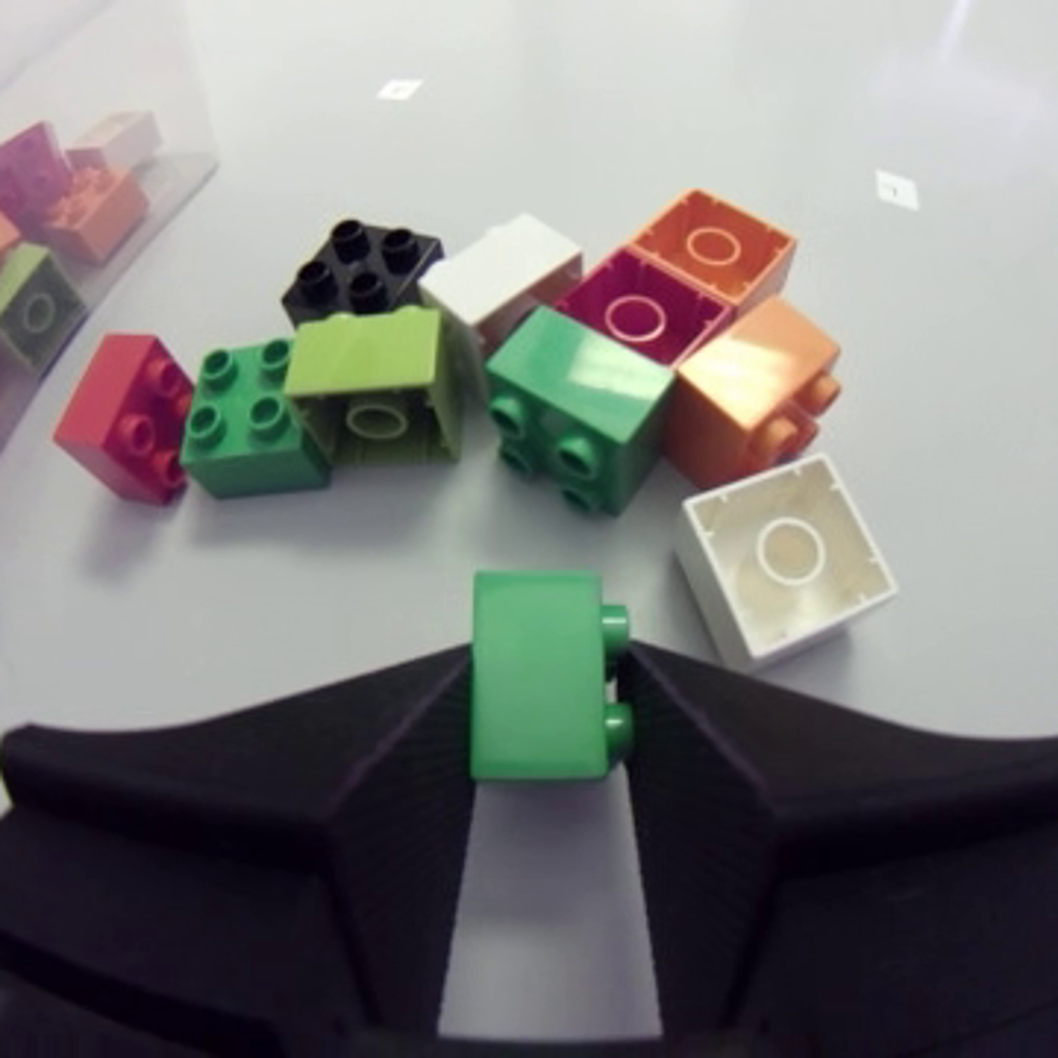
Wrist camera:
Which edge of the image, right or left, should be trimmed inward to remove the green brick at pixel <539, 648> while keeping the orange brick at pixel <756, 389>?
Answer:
left
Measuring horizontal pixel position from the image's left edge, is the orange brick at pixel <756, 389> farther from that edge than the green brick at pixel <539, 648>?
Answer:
yes
